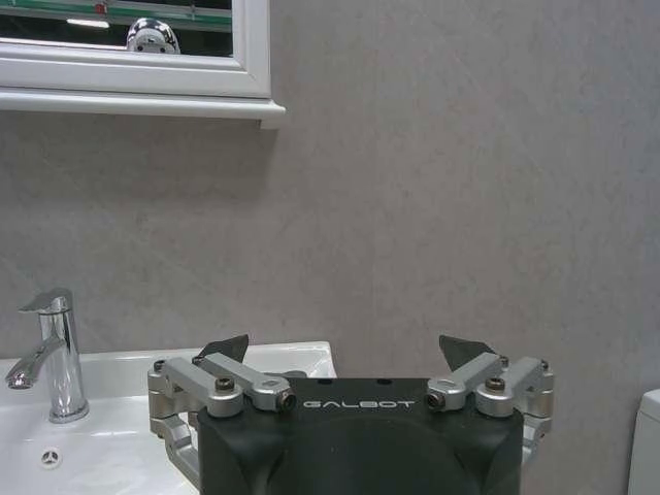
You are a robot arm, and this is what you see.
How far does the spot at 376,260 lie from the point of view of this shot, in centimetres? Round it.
About 69 cm from the camera.
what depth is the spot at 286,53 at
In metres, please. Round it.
About 0.62 m.
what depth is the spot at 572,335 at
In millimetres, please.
781 mm or so.
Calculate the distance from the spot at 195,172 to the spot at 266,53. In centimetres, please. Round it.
21 cm or so.
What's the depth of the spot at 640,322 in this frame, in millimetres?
It's roughly 802 mm from the lens.
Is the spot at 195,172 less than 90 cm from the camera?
yes
